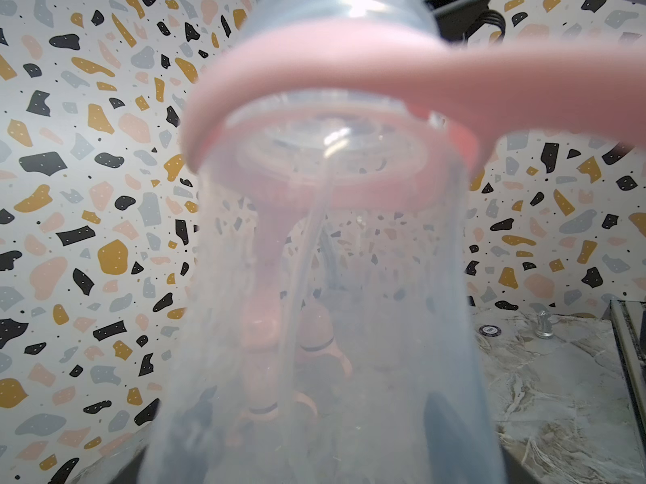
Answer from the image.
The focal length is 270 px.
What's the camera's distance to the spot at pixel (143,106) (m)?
approximately 0.578 m
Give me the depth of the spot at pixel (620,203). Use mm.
approximately 571 mm
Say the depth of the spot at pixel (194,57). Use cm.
approximately 67.4 cm
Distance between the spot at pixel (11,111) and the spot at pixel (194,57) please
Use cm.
approximately 38.6 cm
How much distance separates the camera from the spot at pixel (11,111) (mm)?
approximately 426 mm
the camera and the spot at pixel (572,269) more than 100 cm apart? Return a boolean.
false
